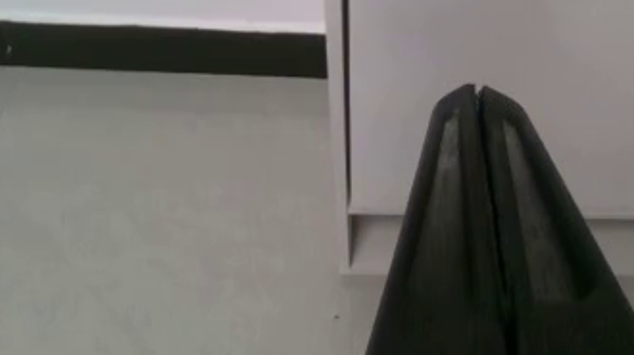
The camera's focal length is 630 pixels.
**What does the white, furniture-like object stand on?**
The white object stands on the pale grey floor.

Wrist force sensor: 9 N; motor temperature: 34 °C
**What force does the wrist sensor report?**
The wrist force sensor reports 9 N.

**how about pixel (66, 158), is it farther than 2000 mm from the camera**
no

**How far away from the viewer does pixel (193, 18) sit (mm)?**
Its depth is about 734 mm.

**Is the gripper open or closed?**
It is closed.

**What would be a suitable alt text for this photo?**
A wrist camera looks down past two dark fingers at a pale floor and a white piece of furniture.

**what depth is the floor seen at (66, 260) at
Use mm.**
685 mm or so.

